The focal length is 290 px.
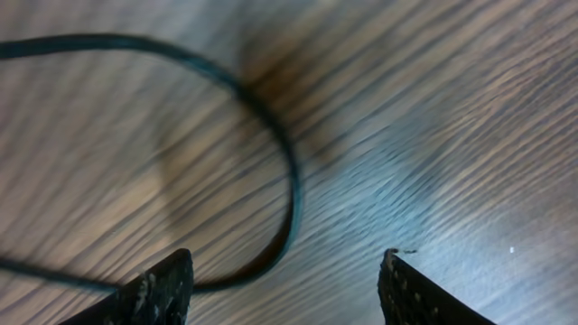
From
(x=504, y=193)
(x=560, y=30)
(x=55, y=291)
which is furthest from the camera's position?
(x=55, y=291)

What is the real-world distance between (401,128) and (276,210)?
6.1 centimetres

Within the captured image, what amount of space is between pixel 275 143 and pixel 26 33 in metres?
0.09

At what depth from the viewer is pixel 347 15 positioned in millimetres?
97

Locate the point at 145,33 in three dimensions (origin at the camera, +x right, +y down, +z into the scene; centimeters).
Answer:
(-4.9, -4.4, 9.9)

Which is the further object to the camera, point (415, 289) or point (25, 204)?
point (25, 204)

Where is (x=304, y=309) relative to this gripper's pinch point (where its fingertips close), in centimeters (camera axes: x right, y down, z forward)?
(0.9, 4.2, 5.5)

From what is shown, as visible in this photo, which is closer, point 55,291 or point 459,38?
point 459,38

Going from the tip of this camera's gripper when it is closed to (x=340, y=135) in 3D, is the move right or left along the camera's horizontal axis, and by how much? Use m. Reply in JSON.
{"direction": "right", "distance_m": 0.020}

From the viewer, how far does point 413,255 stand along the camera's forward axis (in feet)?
0.45

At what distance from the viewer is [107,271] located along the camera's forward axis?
14.1cm

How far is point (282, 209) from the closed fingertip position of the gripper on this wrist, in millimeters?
34

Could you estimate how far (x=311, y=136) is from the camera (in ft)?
0.37

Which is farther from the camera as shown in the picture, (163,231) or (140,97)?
(163,231)

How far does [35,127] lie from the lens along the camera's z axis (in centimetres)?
11.3

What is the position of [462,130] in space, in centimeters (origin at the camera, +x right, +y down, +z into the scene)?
(6.7, -1.3, 11.2)

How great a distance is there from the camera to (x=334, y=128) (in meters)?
0.11

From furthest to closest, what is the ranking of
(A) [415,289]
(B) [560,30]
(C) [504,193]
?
(C) [504,193]
(B) [560,30]
(A) [415,289]

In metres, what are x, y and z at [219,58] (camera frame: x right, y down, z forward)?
(-0.025, -0.037, 0.103)

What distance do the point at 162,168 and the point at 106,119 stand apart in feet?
0.09

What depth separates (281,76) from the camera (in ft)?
0.34

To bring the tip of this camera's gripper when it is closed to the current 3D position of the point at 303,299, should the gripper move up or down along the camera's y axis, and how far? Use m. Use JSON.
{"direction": "down", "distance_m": 0.035}

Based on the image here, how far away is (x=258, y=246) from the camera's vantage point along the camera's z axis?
0.442 ft

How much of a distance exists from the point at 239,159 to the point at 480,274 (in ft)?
0.42

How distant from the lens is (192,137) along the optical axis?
114mm

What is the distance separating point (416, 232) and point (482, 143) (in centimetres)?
4.6

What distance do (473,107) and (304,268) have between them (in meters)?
0.10
